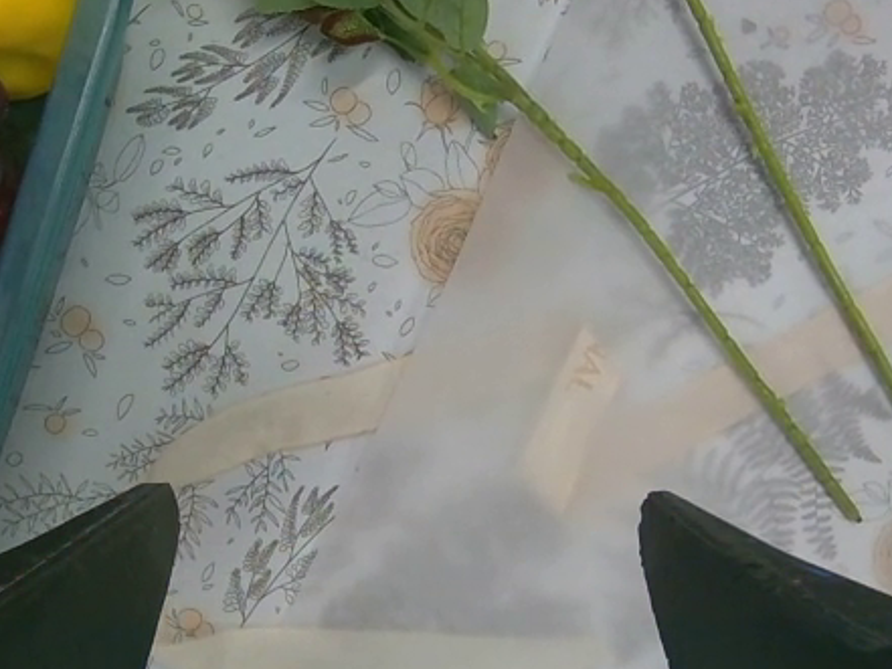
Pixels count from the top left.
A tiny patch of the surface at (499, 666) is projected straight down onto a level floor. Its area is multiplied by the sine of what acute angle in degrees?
90

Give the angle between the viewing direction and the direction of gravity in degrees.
4

